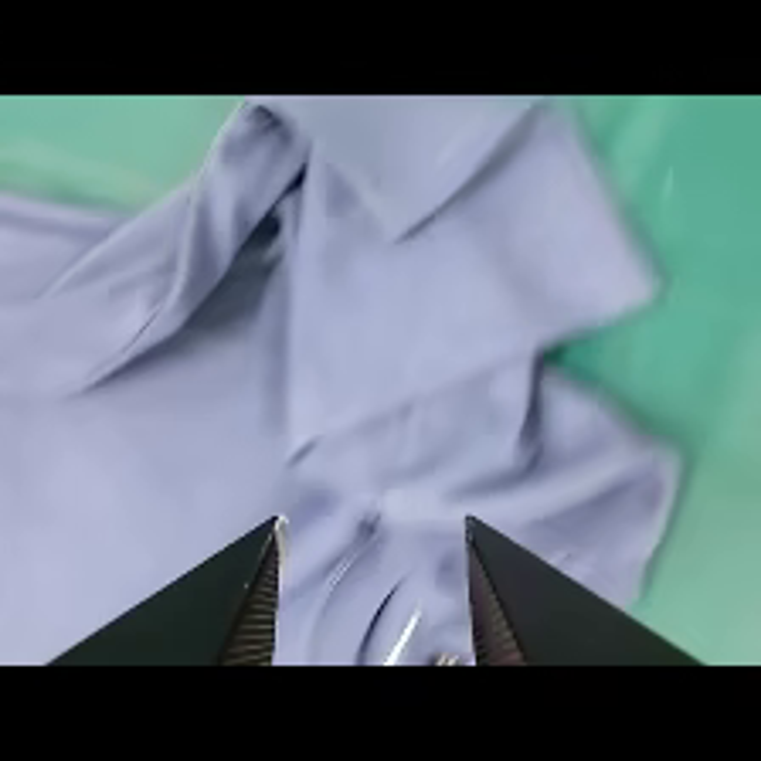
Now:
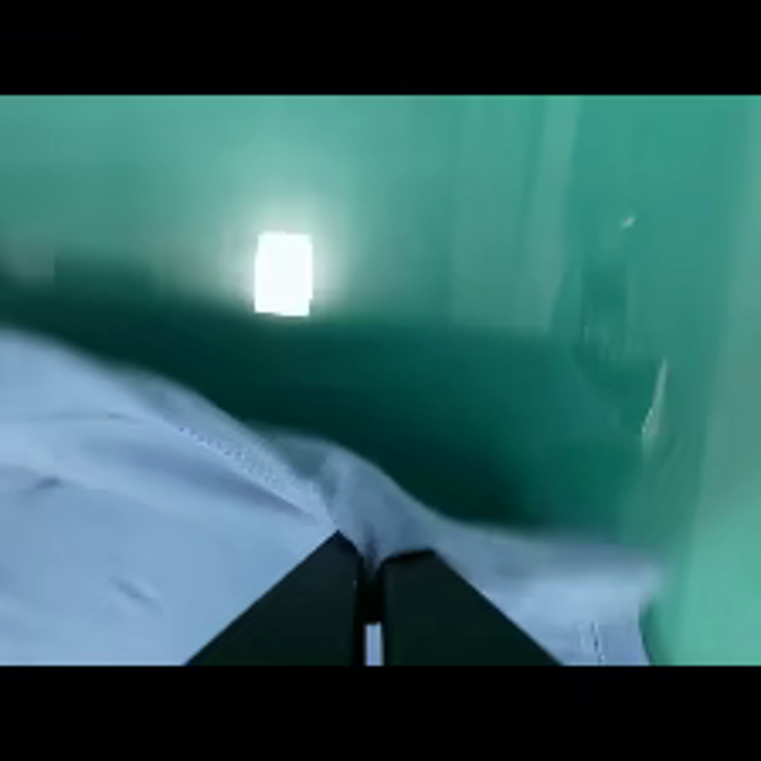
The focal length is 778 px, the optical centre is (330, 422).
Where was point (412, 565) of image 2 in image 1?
on the gripper
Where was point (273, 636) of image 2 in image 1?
on the gripper
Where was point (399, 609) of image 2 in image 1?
on the gripper
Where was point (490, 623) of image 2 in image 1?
on the gripper
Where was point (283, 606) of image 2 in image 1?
on the gripper
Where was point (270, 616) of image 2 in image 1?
on the gripper
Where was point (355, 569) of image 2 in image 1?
on the gripper
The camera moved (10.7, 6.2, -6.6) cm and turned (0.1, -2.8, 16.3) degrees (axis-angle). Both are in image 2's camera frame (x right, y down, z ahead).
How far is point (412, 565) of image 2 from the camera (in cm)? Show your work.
In image 1: it moves with the camera, so can't triangulate
Estimated depth: about 14.1 cm
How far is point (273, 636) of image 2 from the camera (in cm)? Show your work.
In image 1: it moves with the camera, so can't triangulate
Estimated depth: about 11.1 cm
